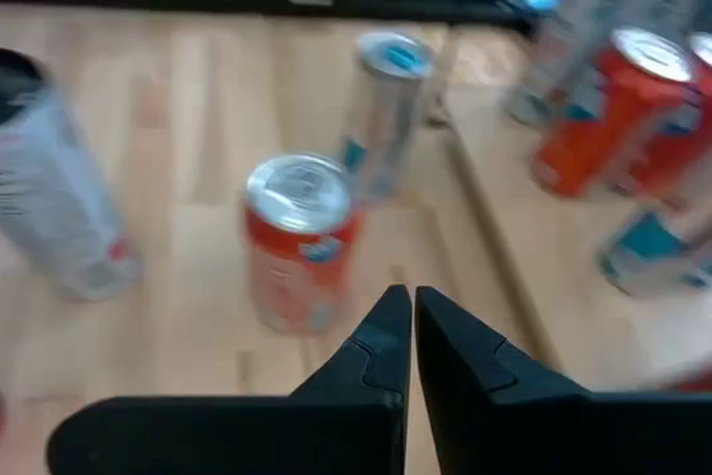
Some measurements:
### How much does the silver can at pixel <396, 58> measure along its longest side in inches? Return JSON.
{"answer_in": 5.3}

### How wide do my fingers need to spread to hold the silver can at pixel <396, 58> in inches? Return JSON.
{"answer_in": 2.0}

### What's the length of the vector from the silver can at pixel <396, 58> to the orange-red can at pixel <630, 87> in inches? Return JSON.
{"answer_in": 6.1}

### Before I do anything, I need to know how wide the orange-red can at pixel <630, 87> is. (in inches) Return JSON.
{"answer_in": 2.4}

